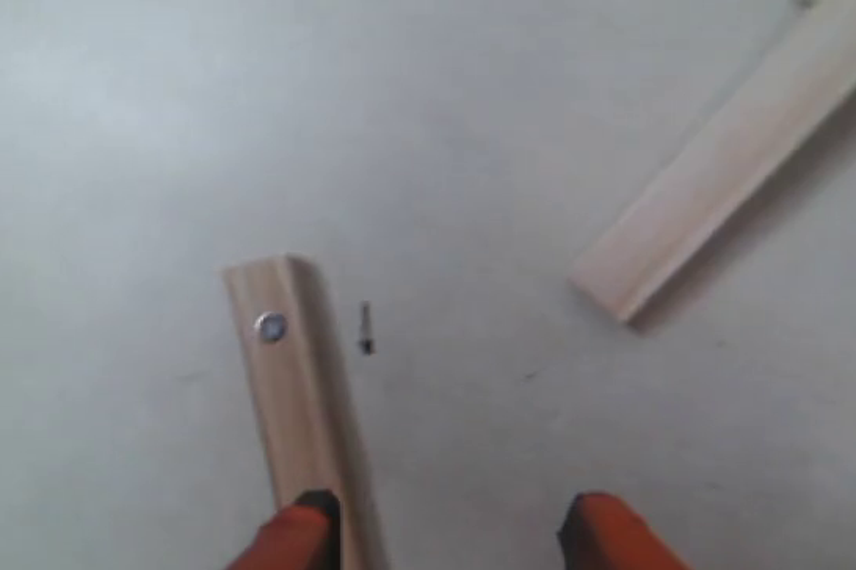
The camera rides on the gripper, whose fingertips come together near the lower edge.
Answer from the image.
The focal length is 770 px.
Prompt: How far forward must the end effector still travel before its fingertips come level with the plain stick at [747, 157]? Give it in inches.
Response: 3 in

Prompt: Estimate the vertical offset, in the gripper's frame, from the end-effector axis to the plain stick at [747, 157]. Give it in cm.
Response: up: 5 cm

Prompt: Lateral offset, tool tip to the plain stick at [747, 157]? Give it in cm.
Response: right: 6 cm

